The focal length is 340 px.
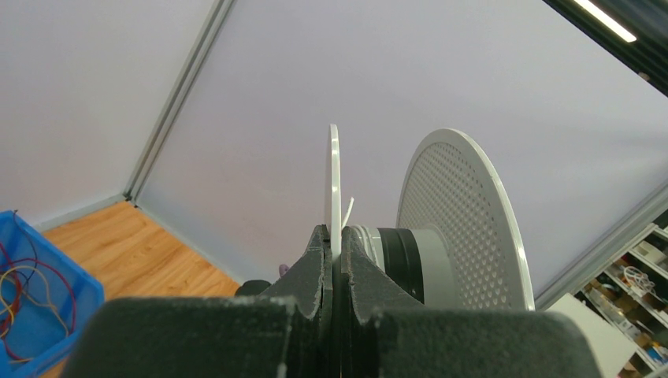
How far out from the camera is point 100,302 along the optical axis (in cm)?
55.5

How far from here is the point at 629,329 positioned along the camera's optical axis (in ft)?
11.936

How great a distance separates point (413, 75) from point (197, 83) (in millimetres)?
524

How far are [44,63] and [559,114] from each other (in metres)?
0.934

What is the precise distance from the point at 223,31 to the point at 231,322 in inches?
35.25

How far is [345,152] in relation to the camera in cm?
82.6

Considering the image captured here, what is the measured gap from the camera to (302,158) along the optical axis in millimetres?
852

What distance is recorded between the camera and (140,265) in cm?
76.9

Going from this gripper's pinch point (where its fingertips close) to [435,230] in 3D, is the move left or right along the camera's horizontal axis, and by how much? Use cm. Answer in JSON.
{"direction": "right", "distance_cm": 5.2}

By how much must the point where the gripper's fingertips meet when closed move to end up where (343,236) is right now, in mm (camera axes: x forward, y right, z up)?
(-21, 2, 1)

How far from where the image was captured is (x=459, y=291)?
0.154m

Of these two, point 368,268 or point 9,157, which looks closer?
point 368,268

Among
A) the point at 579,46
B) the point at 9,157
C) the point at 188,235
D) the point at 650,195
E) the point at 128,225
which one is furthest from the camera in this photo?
the point at 188,235

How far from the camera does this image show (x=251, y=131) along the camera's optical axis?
854 mm

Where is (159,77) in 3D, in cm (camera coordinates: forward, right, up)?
(76.1, -40.7, 25.9)

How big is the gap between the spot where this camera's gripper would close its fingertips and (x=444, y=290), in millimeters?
59

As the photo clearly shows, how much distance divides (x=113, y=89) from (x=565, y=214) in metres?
0.998

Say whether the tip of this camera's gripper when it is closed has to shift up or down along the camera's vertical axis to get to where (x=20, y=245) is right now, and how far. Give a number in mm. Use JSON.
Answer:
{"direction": "down", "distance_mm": 72}

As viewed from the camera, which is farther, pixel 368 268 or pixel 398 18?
pixel 398 18

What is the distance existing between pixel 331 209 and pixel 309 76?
2.359ft

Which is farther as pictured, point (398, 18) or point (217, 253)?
point (217, 253)

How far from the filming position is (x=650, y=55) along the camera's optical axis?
2.998 metres

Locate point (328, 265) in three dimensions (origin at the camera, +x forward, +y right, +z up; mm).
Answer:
(101, -3, -22)

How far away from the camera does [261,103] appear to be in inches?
32.63

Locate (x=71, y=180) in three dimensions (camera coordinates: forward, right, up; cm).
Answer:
(71.7, -57.3, 2.4)

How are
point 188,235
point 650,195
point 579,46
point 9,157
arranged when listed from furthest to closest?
point 188,235 > point 650,195 > point 579,46 > point 9,157

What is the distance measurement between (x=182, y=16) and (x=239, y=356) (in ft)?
2.744
